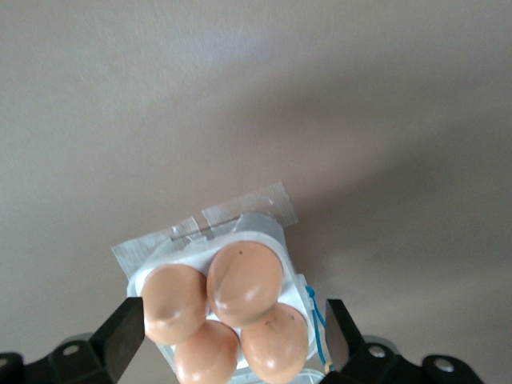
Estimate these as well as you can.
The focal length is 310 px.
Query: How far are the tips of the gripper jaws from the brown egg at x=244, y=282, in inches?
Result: 0.6 inches
